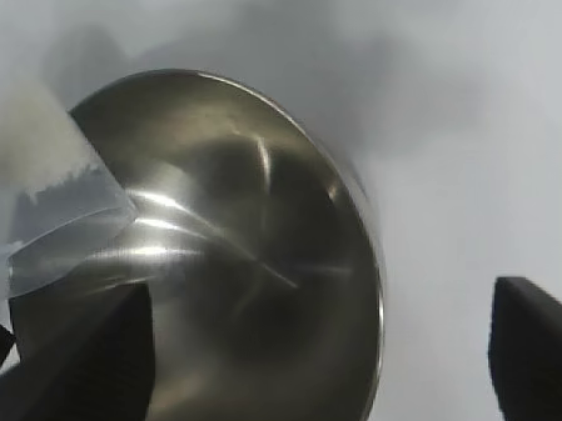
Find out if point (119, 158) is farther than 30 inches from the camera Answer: No.
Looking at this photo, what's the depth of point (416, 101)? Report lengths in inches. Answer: Point (416, 101) lies at roughly 13.5 inches from the camera.
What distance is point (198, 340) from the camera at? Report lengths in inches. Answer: The z-distance from the camera to point (198, 340) is 14.7 inches.
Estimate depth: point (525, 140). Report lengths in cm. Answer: The depth of point (525, 140) is 32.0 centimetres.
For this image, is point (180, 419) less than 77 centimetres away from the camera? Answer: Yes.
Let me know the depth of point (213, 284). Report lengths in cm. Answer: The camera is separated from point (213, 284) by 38.1 centimetres.
